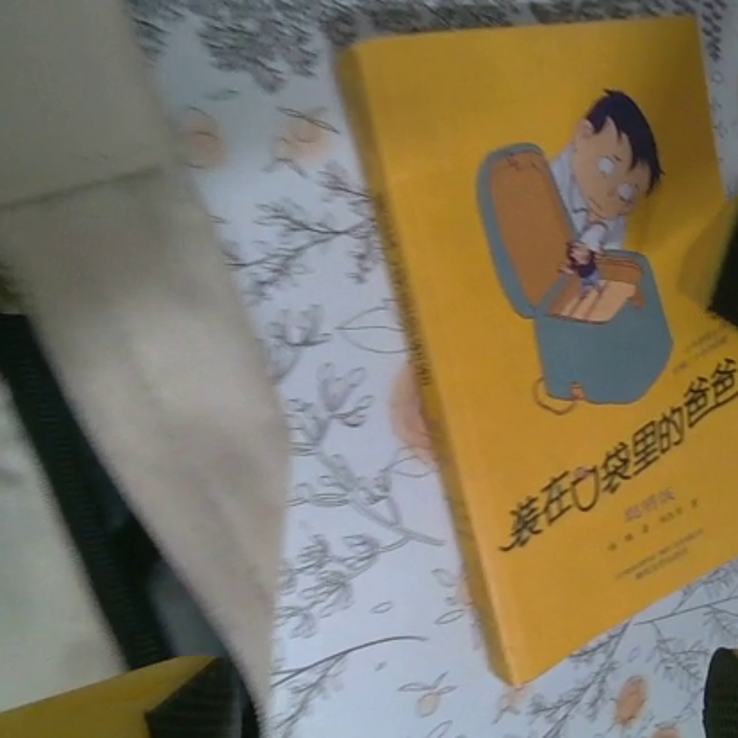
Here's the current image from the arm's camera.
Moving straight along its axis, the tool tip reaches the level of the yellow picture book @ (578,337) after 16.1 cm.
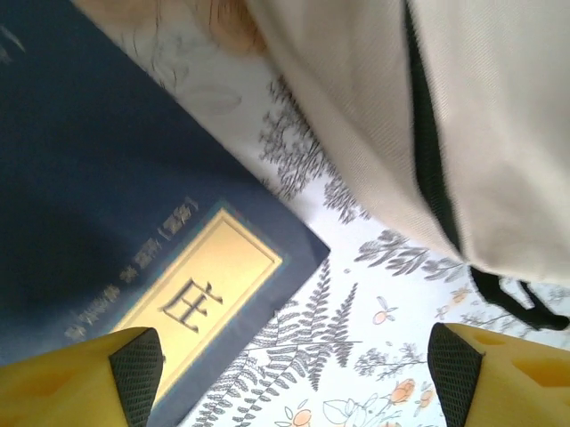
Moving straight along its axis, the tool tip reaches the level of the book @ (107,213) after 3.0 cm.
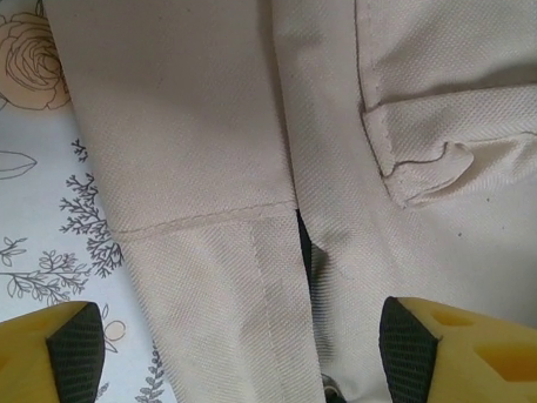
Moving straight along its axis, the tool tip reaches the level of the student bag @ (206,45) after 4.8 cm.
